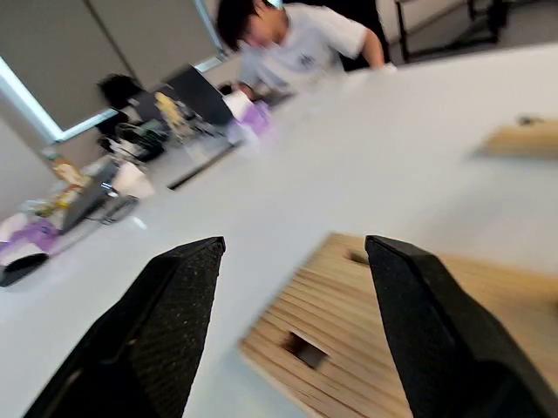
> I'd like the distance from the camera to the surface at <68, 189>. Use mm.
889 mm.
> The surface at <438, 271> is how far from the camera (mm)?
66 mm.
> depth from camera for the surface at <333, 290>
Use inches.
7.7 in.
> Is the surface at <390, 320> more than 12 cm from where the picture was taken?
Nope.
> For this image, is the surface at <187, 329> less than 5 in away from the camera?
Yep.
